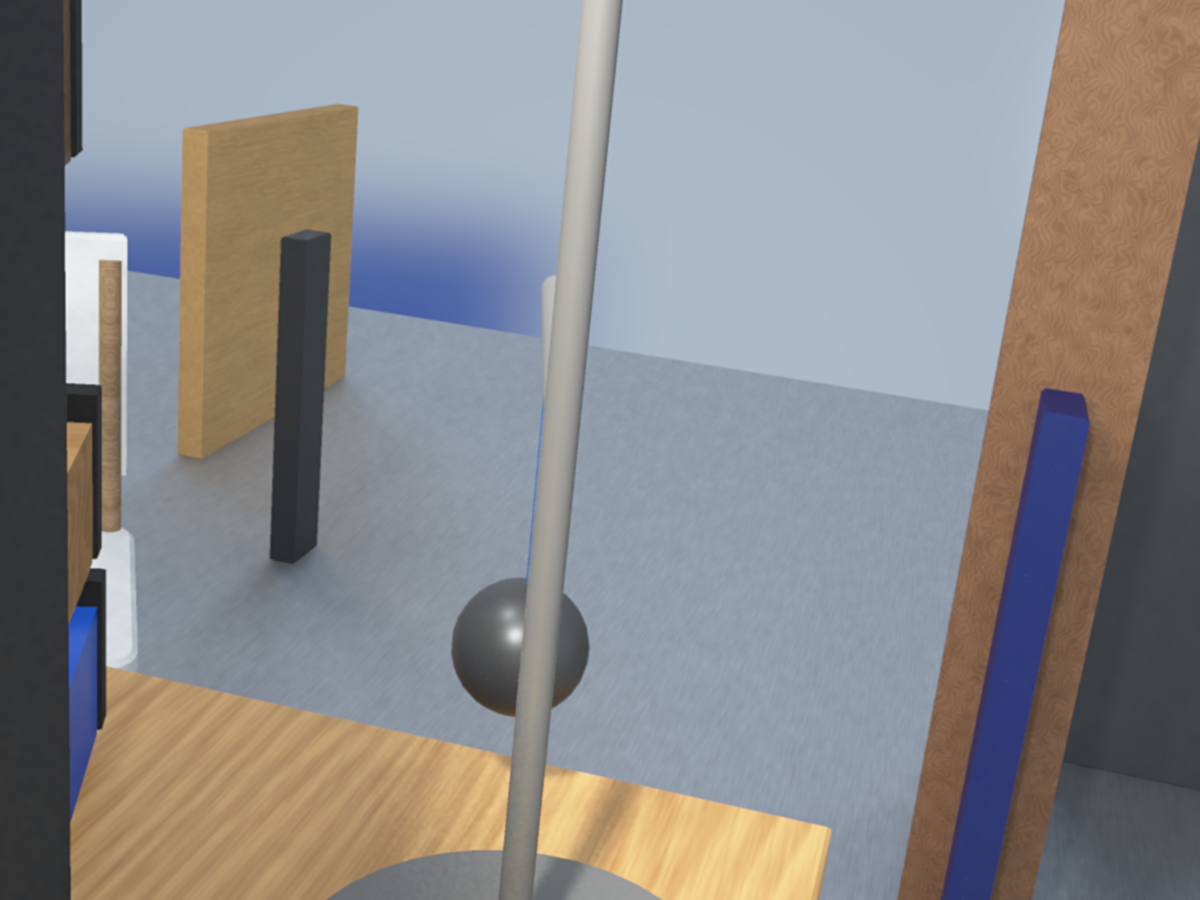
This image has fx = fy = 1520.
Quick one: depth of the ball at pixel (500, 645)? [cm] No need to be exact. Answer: Approximately 57 cm.
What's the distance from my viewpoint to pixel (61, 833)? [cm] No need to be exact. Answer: Approximately 44 cm.
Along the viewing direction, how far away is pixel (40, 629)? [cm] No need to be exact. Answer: Approximately 39 cm.
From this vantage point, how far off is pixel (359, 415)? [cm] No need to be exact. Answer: Approximately 410 cm.
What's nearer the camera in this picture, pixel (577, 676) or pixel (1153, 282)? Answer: Pixel (577, 676).
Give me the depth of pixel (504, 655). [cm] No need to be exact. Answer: Approximately 56 cm.
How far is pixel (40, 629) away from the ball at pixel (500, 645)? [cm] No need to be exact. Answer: Approximately 21 cm.
